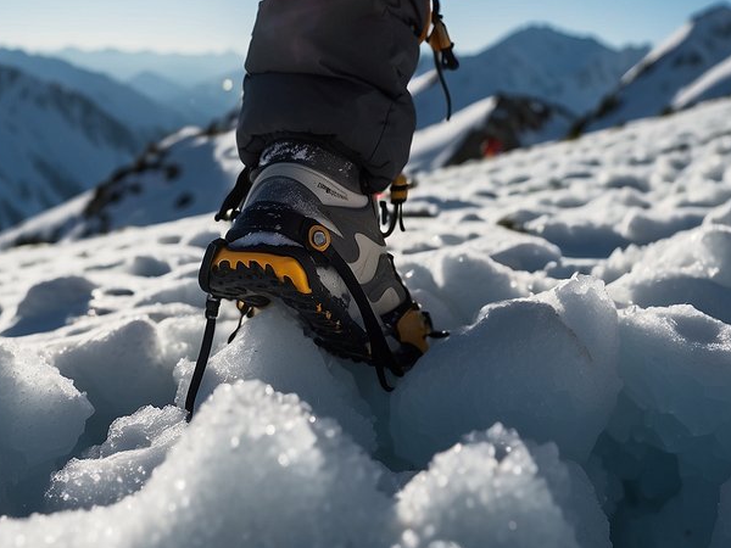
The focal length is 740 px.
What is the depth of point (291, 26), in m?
0.77
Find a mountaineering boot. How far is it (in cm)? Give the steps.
Position in the image: (316, 259)
Opposite edges: (243, 180), (407, 369)
Size in the image = √((407 − 243)² + (369 − 180)²) = 250 px
Actual size ≈ 23.7 cm
Distance = focal length × actual size ÷ size in the image = 740 × 23.7 ÷ 250 = 70.2 cm
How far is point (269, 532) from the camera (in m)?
0.43
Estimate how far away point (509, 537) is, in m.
0.43
